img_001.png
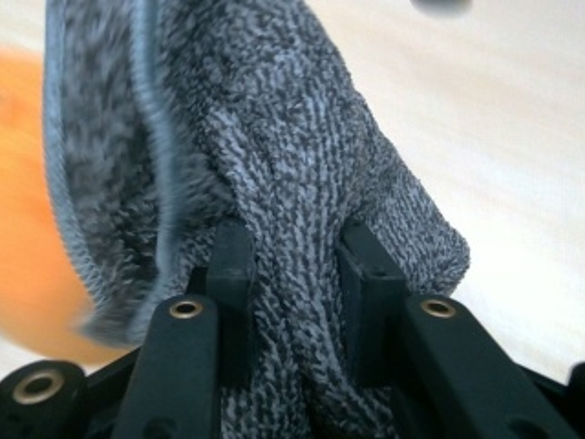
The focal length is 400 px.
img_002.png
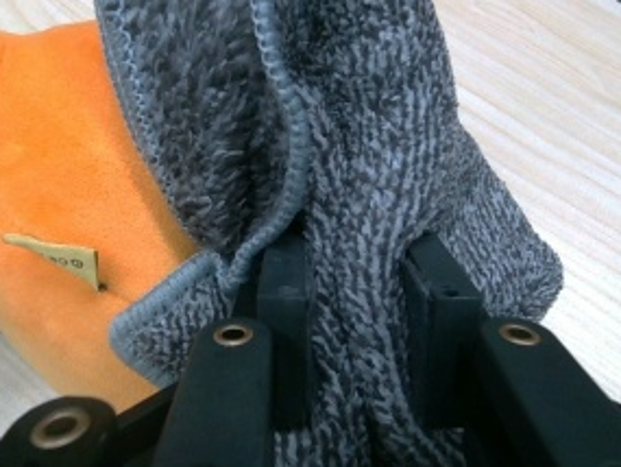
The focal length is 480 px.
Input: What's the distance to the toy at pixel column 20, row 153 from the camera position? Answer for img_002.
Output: 10.1 centimetres
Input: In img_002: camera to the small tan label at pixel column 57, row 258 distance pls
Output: 10.0 centimetres
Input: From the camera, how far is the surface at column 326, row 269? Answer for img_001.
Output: 8.3 centimetres
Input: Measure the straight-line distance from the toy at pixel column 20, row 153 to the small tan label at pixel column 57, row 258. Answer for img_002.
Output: 2.4 centimetres
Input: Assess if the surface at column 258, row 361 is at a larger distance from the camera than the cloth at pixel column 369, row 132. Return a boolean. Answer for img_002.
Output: False
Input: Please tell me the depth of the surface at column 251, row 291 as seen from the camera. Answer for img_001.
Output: 7.5 centimetres
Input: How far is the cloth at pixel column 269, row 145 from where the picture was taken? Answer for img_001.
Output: 8.7 centimetres
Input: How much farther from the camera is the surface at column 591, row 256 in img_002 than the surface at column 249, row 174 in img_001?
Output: 12.8 centimetres
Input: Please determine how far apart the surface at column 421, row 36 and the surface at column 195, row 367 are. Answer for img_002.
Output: 7.1 centimetres
